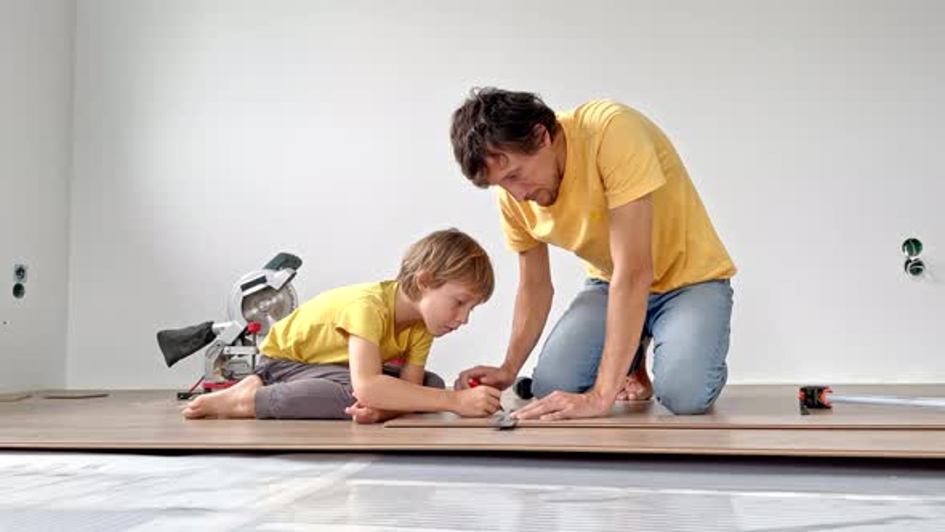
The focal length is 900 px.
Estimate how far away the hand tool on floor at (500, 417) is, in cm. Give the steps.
Opposite edges: (469, 383), (515, 428)
Physical size: about 13.1 cm
Size in the image = sqrt((515 - 469)^2 + (428 - 383)^2) = 64 px
Depth = focal length * physical size / size in the image = 900 * 13.1 / 64 = 184.2 cm
